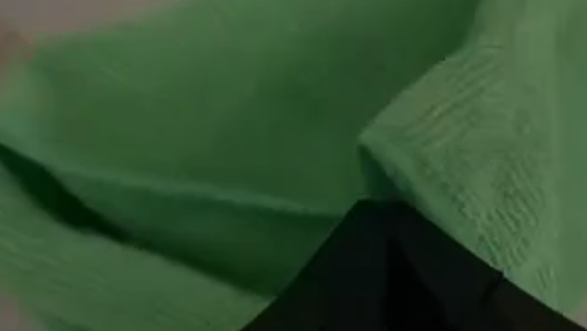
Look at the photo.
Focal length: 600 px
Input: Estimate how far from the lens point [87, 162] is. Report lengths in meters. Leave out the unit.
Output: 0.132
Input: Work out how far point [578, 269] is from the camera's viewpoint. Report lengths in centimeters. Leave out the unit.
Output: 19.9
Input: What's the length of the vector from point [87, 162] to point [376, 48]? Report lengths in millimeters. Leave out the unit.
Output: 77
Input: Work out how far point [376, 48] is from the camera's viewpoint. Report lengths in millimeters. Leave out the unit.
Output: 156
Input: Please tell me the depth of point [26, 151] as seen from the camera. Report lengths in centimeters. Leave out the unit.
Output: 12.7
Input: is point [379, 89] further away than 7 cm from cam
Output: yes
